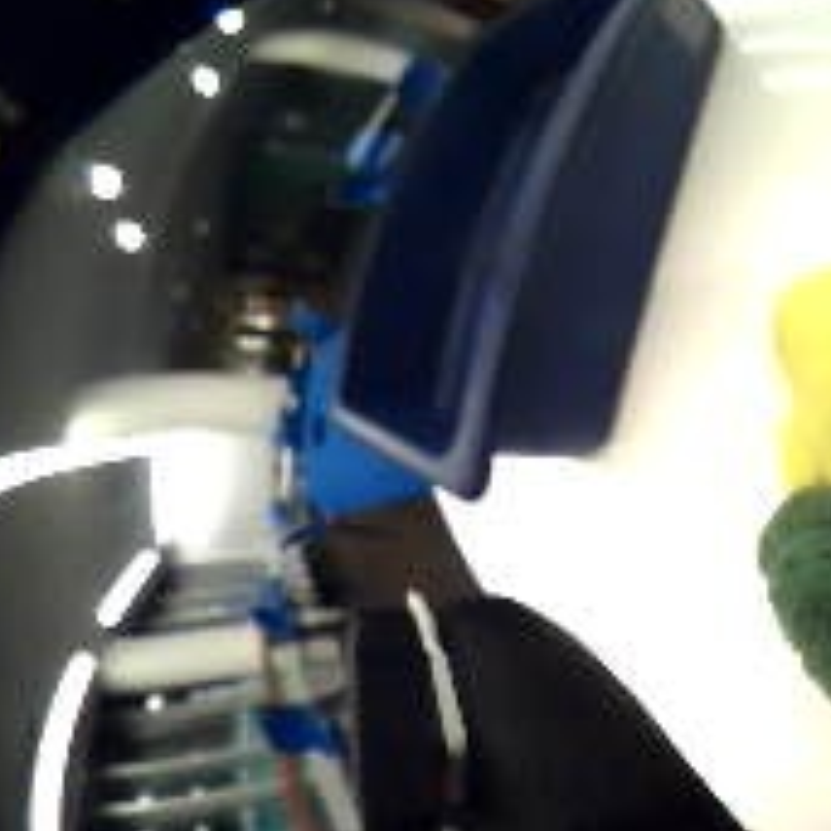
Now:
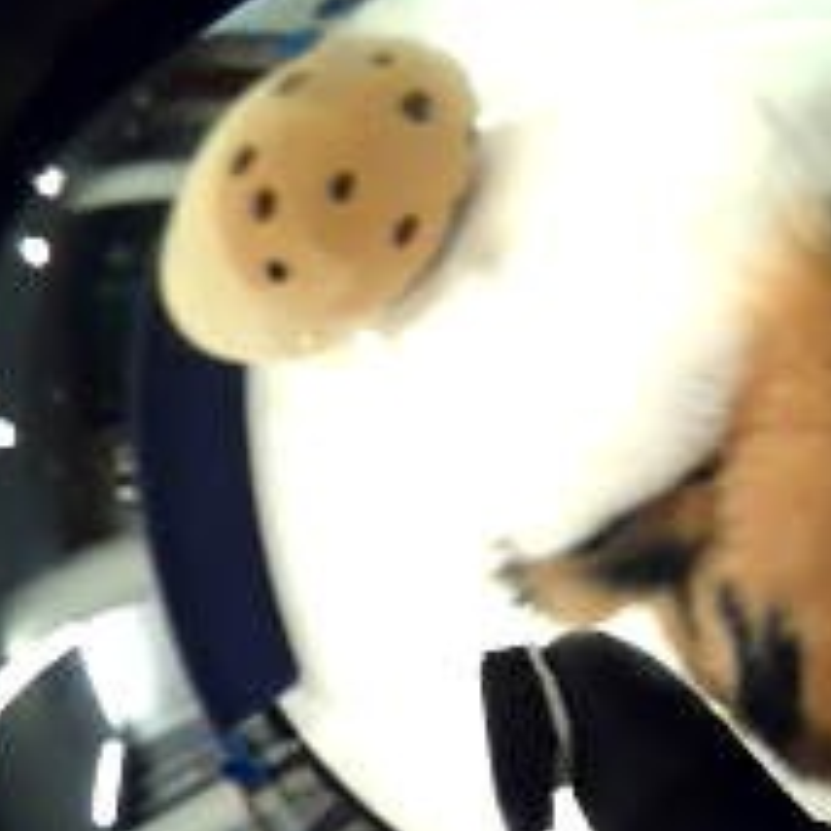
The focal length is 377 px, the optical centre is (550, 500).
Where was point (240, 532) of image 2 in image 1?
[654, 219]
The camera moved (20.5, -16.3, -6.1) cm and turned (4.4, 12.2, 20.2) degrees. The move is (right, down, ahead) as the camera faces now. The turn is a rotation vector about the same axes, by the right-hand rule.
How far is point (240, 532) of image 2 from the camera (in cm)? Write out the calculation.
Same point in image 1: (654, 219)
Lens distortion: too large to triangulate
Depth by eye ≈ 23.8 cm
